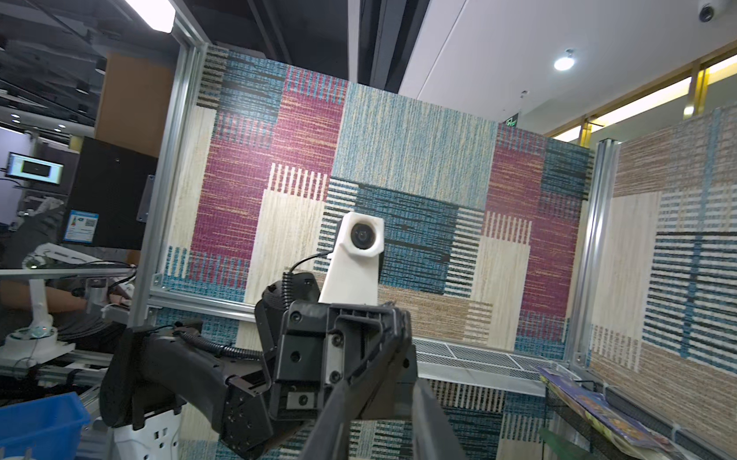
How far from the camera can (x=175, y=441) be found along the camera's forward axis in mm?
420

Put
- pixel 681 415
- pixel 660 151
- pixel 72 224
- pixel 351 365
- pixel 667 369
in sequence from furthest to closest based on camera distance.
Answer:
pixel 72 224, pixel 660 151, pixel 667 369, pixel 681 415, pixel 351 365

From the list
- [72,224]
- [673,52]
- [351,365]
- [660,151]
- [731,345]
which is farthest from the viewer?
[673,52]

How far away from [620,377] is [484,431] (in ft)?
1.096

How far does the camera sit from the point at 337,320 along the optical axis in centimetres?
19.7

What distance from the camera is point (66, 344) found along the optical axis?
3.612 feet

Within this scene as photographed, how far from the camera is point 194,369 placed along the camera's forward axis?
0.354m

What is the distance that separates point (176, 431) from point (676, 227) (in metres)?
0.918

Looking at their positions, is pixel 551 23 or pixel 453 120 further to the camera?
pixel 551 23

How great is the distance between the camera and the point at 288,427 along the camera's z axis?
26.0 centimetres

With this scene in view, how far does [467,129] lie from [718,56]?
89.71 inches

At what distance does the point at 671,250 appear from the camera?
1.817ft

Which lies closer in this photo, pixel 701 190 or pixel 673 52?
pixel 701 190

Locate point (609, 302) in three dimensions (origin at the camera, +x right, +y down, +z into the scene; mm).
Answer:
(574, 161, 674)

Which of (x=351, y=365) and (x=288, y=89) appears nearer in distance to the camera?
(x=351, y=365)

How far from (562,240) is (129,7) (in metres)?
0.987

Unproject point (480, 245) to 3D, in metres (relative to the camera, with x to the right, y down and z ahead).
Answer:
(0.287, 0.036, 0.738)

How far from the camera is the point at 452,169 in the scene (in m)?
0.731

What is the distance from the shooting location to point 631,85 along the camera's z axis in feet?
7.251

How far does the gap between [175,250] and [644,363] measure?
3.334 feet

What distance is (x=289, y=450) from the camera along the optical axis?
2.316 ft

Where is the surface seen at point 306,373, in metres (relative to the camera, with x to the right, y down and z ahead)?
(-0.040, 0.087, 0.193)

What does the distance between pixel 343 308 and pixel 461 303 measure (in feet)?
1.977
